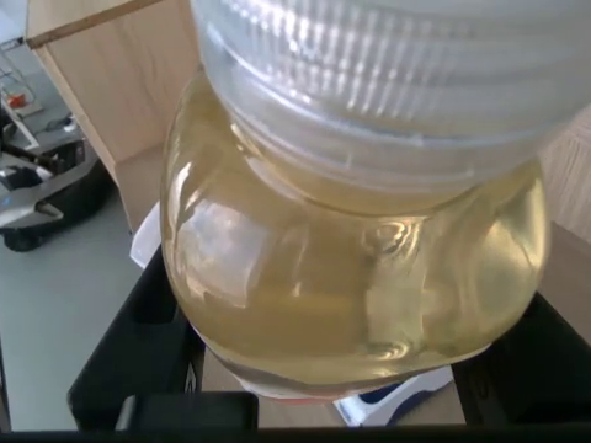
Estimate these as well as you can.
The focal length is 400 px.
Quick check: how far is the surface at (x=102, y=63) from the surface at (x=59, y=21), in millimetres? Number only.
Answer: 91
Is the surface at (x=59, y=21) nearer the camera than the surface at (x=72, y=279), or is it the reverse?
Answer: surface at (x=59, y=21)
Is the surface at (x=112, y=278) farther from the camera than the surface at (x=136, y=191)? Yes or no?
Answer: yes
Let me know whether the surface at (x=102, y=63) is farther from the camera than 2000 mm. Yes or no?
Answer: no
